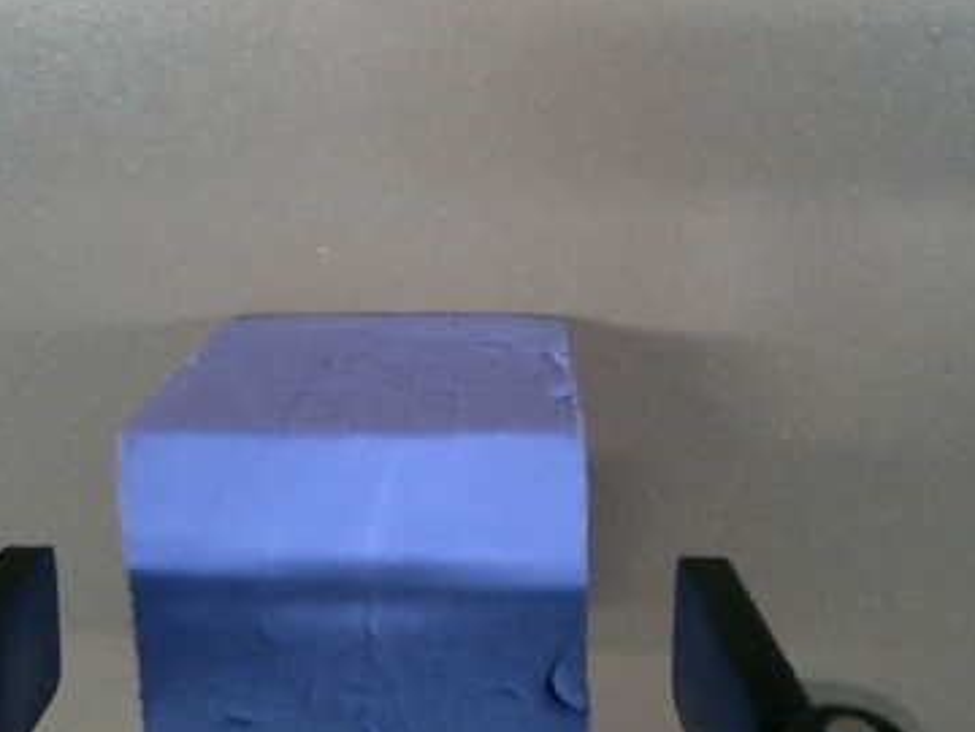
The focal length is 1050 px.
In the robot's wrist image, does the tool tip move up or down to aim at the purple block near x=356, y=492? Up, toward the purple block near x=356, y=492.
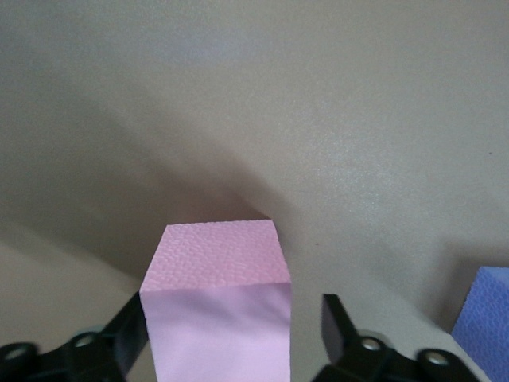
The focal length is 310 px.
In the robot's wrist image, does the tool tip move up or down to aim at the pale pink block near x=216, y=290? Up, toward the pale pink block near x=216, y=290.
